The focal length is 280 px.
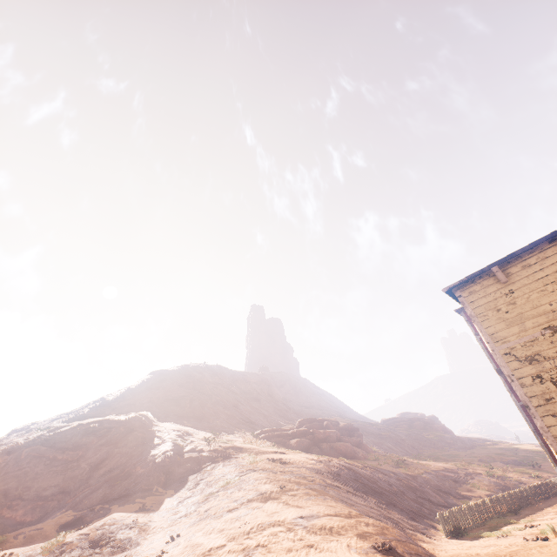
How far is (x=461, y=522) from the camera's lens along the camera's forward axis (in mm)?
14781

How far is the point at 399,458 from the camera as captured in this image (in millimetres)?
31969

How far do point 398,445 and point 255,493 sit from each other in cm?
4154

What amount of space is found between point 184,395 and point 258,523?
29869mm

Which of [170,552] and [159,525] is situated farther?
[159,525]

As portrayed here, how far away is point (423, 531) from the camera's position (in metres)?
13.9

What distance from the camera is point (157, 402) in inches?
1403

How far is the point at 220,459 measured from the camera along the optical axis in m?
19.8

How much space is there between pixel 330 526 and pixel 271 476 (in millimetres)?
6420

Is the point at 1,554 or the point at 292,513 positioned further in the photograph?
the point at 1,554

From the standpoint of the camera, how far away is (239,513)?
41.0ft

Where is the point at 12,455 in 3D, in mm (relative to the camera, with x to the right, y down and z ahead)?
(-20824, 13871, 21812)

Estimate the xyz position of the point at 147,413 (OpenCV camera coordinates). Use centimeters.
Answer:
(-1489, 1538, 3166)

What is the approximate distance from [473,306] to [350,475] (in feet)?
52.3

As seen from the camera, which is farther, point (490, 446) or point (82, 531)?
point (490, 446)

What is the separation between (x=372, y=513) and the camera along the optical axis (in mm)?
13641

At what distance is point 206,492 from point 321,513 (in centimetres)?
763

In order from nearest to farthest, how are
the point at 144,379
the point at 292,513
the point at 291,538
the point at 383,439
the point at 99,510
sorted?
the point at 291,538
the point at 292,513
the point at 99,510
the point at 144,379
the point at 383,439

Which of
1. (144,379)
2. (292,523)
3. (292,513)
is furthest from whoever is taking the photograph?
(144,379)

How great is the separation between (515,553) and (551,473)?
100 ft

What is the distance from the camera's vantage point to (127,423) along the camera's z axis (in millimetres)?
25172

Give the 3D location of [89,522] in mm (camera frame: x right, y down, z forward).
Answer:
(-10445, 13470, 15367)

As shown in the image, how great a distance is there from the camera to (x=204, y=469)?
740 inches
